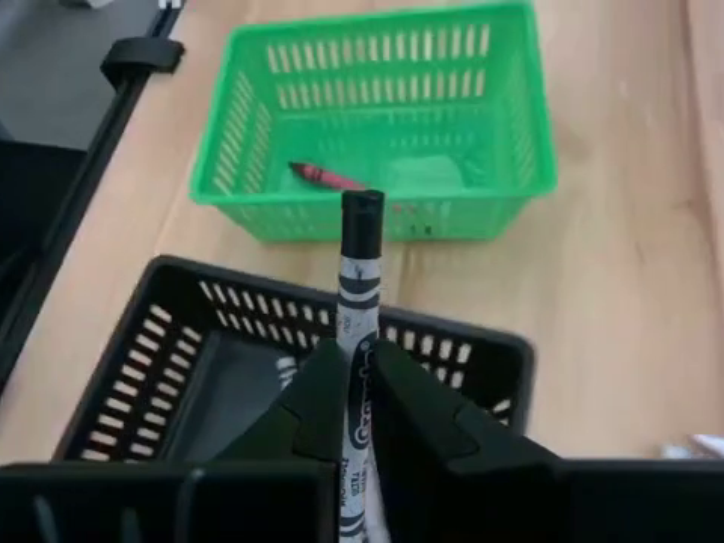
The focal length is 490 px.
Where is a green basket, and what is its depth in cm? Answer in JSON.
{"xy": [370, 121], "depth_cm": 28.3}
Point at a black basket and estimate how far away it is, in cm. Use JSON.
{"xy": [213, 379], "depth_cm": 23.2}
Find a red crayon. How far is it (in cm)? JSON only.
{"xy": [320, 175], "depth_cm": 26.8}
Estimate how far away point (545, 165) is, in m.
0.188
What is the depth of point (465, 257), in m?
0.238
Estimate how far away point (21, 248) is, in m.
0.285
